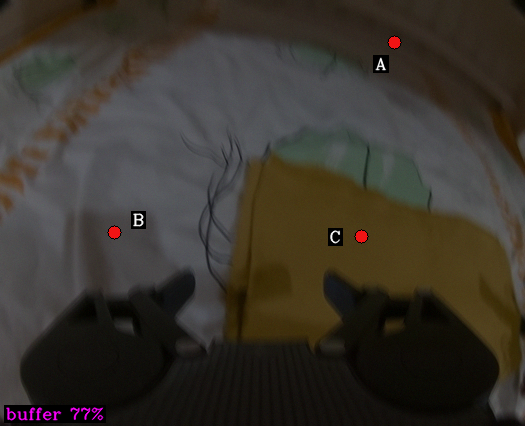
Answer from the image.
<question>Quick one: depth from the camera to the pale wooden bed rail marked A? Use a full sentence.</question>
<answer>The distance from the camera to the pale wooden bed rail marked A is 65.3 cm.</answer>
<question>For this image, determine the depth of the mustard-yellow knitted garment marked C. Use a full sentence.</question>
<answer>Judging by eye, the mustard-yellow knitted garment marked C is 22.0 cm from the camera.</answer>
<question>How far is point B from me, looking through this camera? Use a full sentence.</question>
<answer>Seen from the camera, point B lies at a depth of 17.9 cm.</answer>
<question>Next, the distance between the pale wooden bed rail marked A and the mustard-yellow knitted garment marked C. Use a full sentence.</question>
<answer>A string stretched from the pale wooden bed rail marked A to the mustard-yellow knitted garment marked C would measure 92.7 cm.</answer>
